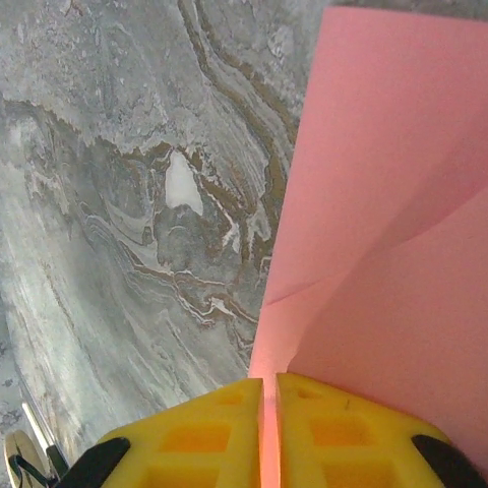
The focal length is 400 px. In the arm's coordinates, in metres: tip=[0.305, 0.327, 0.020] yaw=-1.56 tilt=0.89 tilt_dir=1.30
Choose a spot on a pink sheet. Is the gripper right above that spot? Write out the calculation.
Pink sheet: pixel (429, 203)
Where the gripper would land: (286, 387)
Gap right in the image ≈ 0.034 m
Gap up in the image ≈ 0.048 m
Image right, in the arm's axes = (cos(yaw), sin(yaw)) = (cos(-1.56), sin(-1.56)) = (0.011, -1.000)
Image up, in the arm's axes = (-sin(yaw), cos(yaw)) = (1.000, 0.011)
Move = gap right × image right + gap up × image up = 0.034 × (0.011, -1.000) + 0.048 × (1.000, 0.011) = (0.048, -0.033) m
Goal = tip + move = (0.305, 0.327) + (0.048, -0.033) = (0.353, 0.294) m
Distance to move = √(0.048² + (-0.033)²) = 0.058 m
Lined up (within 0.02 m)? 0.058 ≥ 0.02, so no
